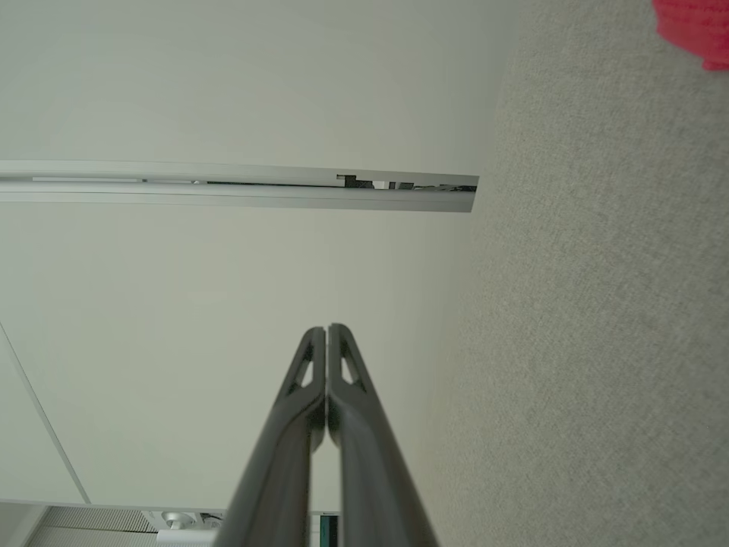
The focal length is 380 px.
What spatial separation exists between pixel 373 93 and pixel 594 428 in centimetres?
39.7

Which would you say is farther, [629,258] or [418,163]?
[418,163]

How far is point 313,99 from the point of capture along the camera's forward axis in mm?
446

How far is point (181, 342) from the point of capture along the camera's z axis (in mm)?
596

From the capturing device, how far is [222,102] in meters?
0.439

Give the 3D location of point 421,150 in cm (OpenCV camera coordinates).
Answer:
(7.1, -15.7, 48.9)

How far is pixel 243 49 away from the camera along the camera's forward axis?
0.416 meters

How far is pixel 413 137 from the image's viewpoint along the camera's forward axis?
0.480 metres

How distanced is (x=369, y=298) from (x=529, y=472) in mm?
346

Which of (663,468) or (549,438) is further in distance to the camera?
(549,438)

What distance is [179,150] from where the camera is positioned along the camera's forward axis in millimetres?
460

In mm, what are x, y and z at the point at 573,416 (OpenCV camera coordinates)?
(115, 79, 220)

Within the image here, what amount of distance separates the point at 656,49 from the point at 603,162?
54mm

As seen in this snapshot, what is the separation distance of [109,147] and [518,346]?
0.518 metres

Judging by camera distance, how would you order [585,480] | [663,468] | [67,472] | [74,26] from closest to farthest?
[663,468] < [585,480] < [74,26] < [67,472]

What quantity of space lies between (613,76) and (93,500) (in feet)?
3.757

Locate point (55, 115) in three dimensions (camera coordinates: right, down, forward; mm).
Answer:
(-391, -201, 427)

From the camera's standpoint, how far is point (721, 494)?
140mm

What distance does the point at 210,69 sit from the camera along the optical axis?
16.62 inches

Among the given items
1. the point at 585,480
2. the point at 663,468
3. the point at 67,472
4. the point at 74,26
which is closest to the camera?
the point at 663,468

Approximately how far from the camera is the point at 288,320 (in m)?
0.588

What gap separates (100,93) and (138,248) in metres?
0.207
